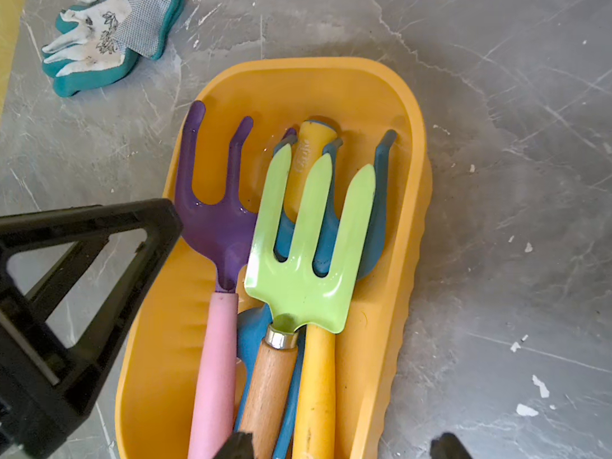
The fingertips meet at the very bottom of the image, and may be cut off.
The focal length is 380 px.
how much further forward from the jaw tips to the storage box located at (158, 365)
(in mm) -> about 122 millimetres
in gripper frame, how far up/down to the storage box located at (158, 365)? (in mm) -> down by 91 millimetres
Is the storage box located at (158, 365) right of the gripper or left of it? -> left
